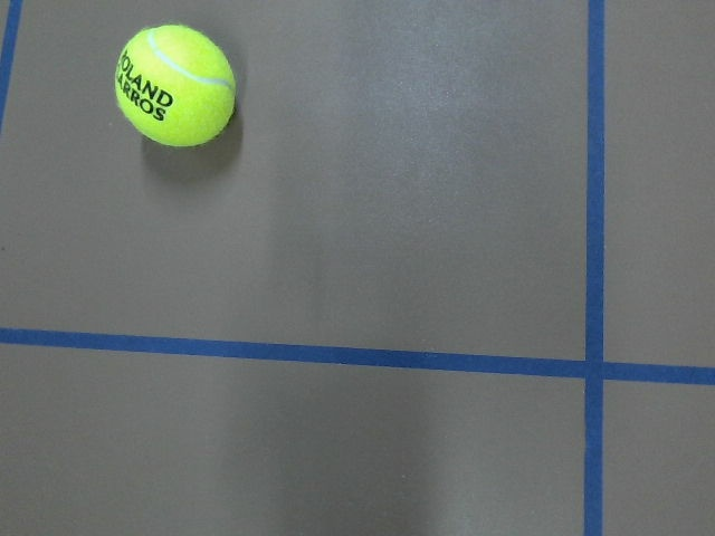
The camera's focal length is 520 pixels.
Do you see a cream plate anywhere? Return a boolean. False
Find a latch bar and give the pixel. I can't find the latch bar in this picture.
